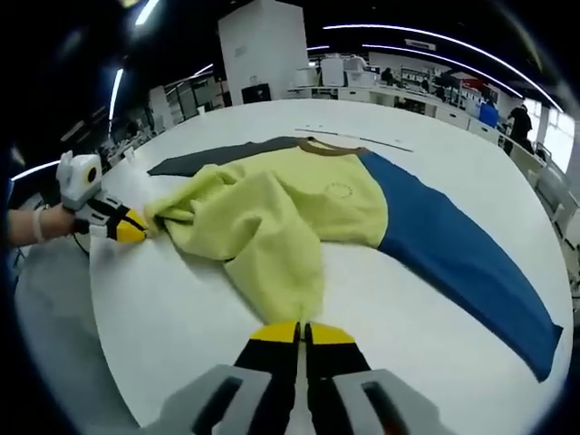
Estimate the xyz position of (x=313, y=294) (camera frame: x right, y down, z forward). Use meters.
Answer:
(0.009, 0.041, 0.122)

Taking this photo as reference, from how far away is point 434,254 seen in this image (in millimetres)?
144

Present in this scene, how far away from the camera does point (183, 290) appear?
151 millimetres

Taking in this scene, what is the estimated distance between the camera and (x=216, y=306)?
0.454 ft

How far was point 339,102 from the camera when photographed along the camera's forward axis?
2.454 feet

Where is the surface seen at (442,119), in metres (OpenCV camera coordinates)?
(1.508, -1.194, 1.320)

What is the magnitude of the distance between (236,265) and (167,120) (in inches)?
247.95

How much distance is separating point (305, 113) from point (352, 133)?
299 mm

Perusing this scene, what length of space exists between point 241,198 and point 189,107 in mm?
6379

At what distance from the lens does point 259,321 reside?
128 mm

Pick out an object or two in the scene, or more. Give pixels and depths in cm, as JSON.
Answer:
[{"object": "blue sleeve", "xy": [453, 263], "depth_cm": 13.4}]

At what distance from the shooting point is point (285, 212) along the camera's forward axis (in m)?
0.137

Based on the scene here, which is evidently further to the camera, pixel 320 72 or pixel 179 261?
pixel 320 72

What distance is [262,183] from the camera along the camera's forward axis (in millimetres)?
148

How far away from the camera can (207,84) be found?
391.3 cm

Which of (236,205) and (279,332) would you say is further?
(236,205)

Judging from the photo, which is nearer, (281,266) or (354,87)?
(281,266)
